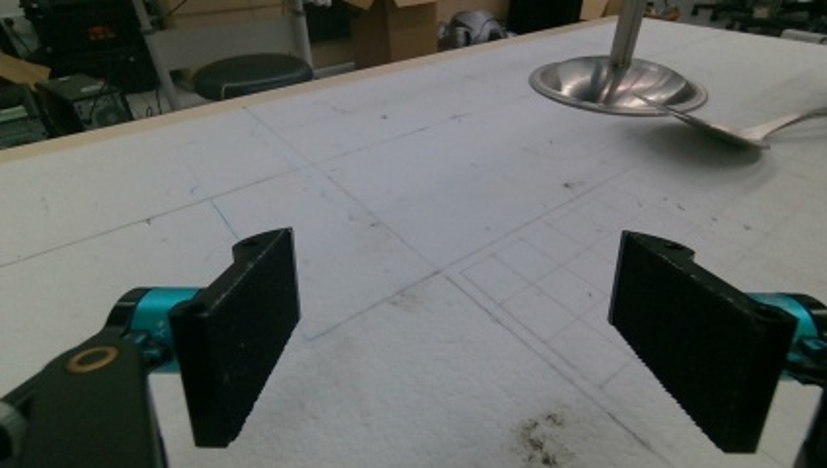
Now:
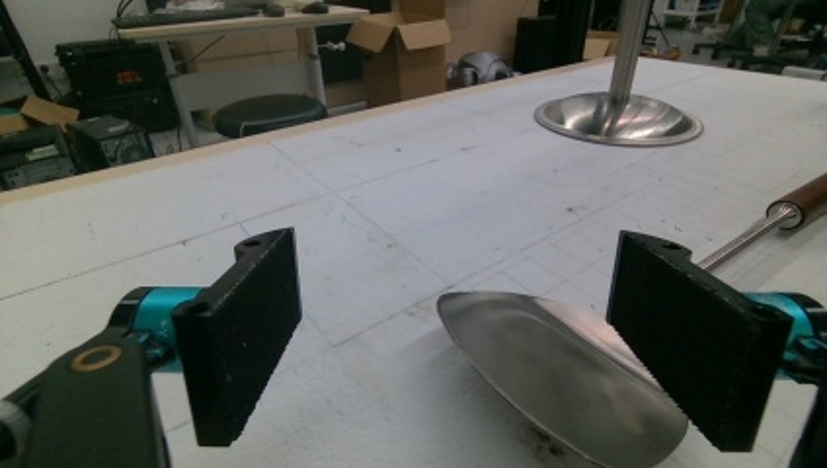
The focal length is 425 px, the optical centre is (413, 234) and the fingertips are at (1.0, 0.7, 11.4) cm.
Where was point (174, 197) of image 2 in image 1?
[140, 169]
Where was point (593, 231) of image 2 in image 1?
[592, 209]
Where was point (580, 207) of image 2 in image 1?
[577, 183]
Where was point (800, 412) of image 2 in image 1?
[805, 413]
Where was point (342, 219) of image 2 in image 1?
[321, 195]
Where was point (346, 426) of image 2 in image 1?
[320, 432]
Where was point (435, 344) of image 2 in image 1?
[420, 337]
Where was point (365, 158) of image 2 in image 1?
[349, 126]
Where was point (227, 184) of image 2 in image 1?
[198, 154]
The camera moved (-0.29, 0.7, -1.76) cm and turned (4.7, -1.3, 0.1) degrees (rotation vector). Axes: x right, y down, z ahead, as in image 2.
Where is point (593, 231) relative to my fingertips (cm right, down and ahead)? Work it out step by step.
In image 1: (592, 209)
Lens distortion: small, but the shift is too small to rely on once the turn is undone
Depth by eye ≈ 24.2 cm
Right of the camera = (x - centre x) · depth / focal length = (593 - 413) · 24.2 / 425 = 10.2 cm
Down from the camera = (y - centre y) · depth / focal length = (231 - 234) · 24.2 / 425 = -0.2 cm
From the fingertips = (right, down, depth) - fingertips = (10.2, -0.2, 24.2) - (1.0, 0.7, 11.4) = (9.2, -0.9, 12.8) cm
If I closed now, would that point be between the fingertips? no
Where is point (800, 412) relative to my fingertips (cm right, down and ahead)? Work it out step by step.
In image 1: (805, 413)
Lens distortion: small
With the camera's turn undone = (805, 413) rotated by (-4.7, 1.3, -0.1) degrees = (840, 459)
Parallax in y = 459 - 412 = 47 px
Pixels from centre = 459 - 234 = 225 px
Depth = (focal length · move down - pixels from centre · move ahead) / parallax = (425 · 0.7 - 225 · (-1.76)) / 47 = (297.5 - (-396)) / 47 = 693.5 / 47 = 14.8 cm
Right of the camera ≈ 13.6 cm
Down from the camera ≈ 6.3 cm
From the fingertips = (right, down, depth) - fingertips = (13.6, 6.3, 14.8) - (1.0, 0.7, 11.4) = (12.6, 5.6, 3.4) cm
If I closed now, would that point be between the fingertips? no
